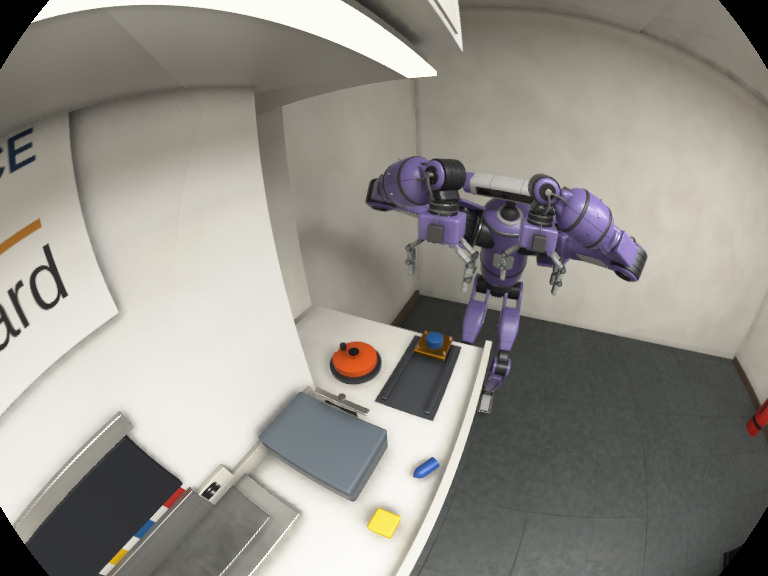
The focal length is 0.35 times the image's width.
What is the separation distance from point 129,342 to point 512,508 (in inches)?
62.41

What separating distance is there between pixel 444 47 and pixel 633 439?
2.224 metres

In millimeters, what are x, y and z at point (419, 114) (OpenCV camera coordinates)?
(294, -1436, 1869)

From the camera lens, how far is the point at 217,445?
35.3cm

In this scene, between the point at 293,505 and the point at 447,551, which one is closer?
the point at 293,505

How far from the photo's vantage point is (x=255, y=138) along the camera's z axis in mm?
335

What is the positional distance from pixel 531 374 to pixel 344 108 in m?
2.086

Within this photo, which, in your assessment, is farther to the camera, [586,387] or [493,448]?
[586,387]

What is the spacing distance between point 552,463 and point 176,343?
1746mm

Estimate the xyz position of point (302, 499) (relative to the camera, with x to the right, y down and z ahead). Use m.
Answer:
(-0.158, 0.410, 0.385)

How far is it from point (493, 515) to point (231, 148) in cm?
164.5

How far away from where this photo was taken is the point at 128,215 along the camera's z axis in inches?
7.73

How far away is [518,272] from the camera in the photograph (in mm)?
1091

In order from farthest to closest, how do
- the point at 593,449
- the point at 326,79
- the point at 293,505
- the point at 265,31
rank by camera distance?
the point at 593,449 → the point at 293,505 → the point at 326,79 → the point at 265,31

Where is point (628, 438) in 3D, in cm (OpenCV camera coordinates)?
(162.4, 100.0, 102.3)

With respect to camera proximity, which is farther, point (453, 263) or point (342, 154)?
point (453, 263)

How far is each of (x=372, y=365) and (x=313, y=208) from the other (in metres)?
0.758

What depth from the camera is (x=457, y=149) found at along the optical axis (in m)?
1.893

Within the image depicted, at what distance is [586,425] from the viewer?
1.221m

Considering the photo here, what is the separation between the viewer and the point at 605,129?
1.242 metres

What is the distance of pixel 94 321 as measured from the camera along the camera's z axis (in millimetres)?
165

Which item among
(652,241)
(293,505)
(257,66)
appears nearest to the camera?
(257,66)

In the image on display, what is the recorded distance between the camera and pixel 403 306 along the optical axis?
2449 millimetres
